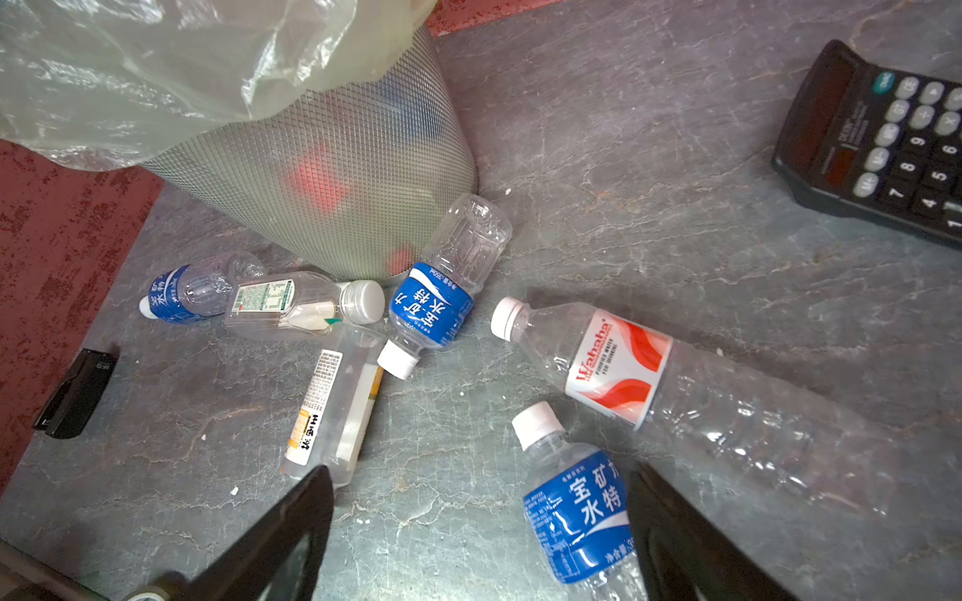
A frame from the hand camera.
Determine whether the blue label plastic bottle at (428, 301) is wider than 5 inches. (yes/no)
no
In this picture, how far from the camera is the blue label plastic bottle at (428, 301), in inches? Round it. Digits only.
11
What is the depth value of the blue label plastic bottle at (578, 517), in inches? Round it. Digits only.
7
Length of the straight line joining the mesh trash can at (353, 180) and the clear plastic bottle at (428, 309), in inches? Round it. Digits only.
4
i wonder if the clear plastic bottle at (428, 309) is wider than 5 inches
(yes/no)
no
